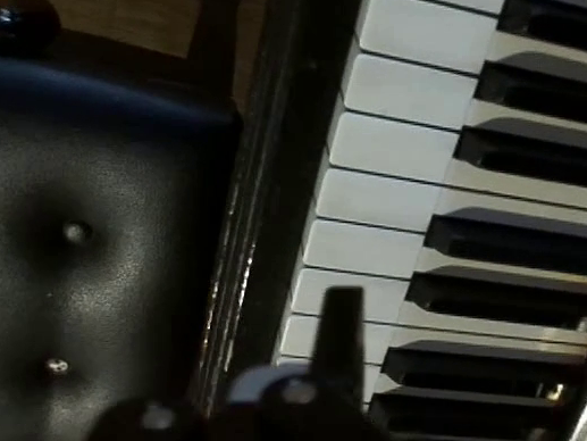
So how far away from us is the white keys at (401, 97) in this picture, in centimeters? Round it. Answer: about 31 cm
In the actual world, point (295, 396) is how far from point (81, 396), in centimeters? Round it. Answer: about 67 cm
